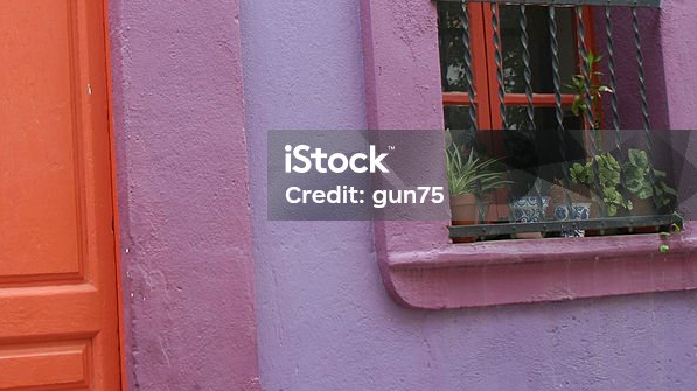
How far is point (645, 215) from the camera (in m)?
5.234
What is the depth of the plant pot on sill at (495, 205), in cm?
506.2
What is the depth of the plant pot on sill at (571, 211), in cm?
513.7
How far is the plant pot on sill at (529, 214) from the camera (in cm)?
509.8
